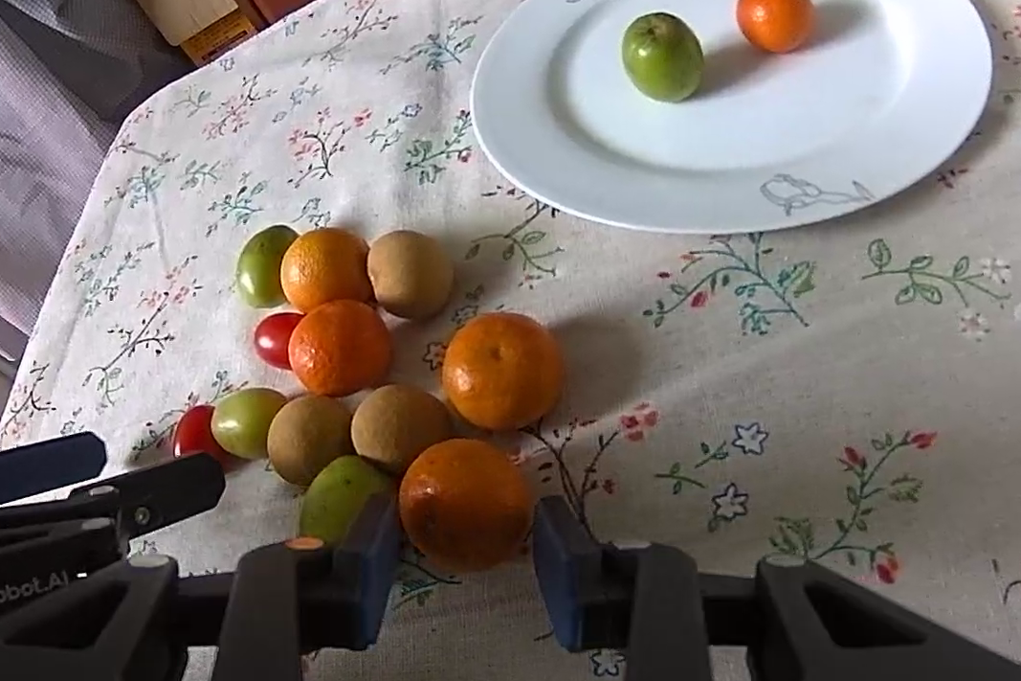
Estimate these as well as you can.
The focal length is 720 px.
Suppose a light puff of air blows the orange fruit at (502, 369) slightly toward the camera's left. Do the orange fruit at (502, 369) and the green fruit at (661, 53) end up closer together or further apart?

further apart

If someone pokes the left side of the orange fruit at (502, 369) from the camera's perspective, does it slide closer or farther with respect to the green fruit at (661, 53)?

closer

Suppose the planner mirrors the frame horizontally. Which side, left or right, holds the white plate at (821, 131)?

left

